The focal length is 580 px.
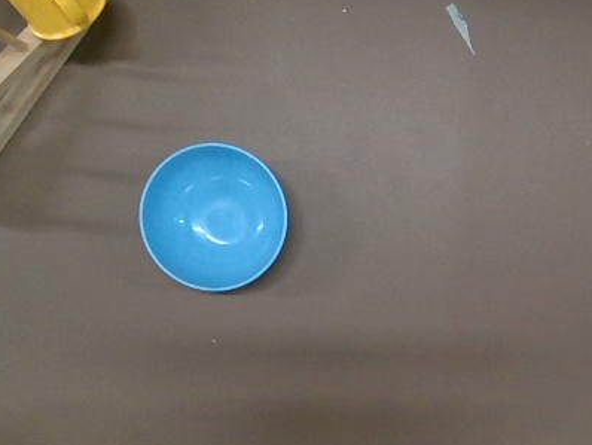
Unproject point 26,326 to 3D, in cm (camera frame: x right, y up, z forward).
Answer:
(-27.2, -10.7, 61.4)

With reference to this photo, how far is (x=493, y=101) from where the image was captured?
565mm

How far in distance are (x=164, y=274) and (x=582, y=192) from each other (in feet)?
1.412

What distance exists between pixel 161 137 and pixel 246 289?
0.172 metres

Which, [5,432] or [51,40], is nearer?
[51,40]

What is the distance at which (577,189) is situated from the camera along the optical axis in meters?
0.555

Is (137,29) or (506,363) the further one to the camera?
(137,29)

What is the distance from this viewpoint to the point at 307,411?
0.582 m

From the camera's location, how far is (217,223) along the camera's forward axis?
58.0 centimetres

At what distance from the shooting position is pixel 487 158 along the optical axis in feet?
1.855

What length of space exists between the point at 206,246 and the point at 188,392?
0.501 feet

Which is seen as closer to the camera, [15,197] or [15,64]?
[15,64]

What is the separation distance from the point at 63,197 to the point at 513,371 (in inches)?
19.22

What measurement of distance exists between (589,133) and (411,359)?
29.1cm

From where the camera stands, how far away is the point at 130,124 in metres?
0.604

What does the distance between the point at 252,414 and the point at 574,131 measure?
43.6 centimetres

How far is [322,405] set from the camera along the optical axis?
1.903 feet

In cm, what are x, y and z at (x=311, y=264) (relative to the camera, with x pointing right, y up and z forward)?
(1.7, -4.2, 58.3)

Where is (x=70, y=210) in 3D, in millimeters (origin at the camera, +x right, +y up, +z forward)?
(-223, 10, 610)

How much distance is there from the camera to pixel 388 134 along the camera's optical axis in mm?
576

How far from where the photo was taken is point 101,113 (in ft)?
1.991
